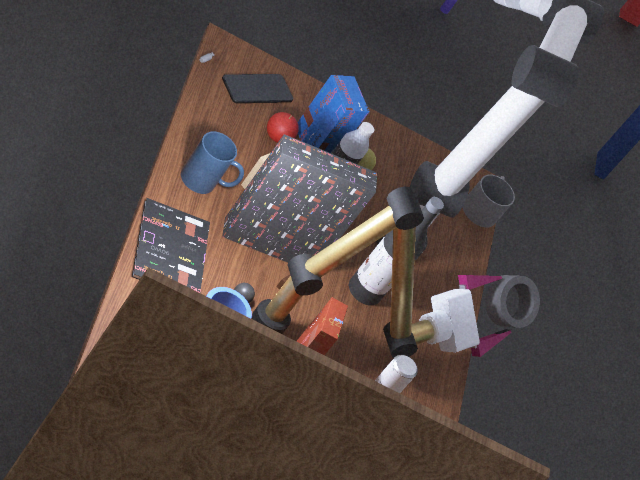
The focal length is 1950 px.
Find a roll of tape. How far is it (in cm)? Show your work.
Position in the image: (525, 306)
Opposite edges: (485, 301), (539, 301)
Apparent size = 539 − 485 = 54 px
Physical size ≈ 11.7 cm
Distance = focal length × physical size / apparent size = 1950 × 11.7 / 54 = 422.5 cm
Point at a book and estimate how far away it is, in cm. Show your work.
Position in the image: (171, 244)
Opposite edges: (138, 239), (205, 250)
Apparent size = √((205 − 138)² + (250 − 239)²) = 68 px
Physical size ≈ 14.0 cm
Distance = focal length × physical size / apparent size = 1950 × 14.0 / 68 = 401.5 cm
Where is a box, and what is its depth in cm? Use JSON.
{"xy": [333, 113], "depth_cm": 408.9}
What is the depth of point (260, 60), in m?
4.29
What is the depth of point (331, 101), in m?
4.09
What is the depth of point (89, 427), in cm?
349.1
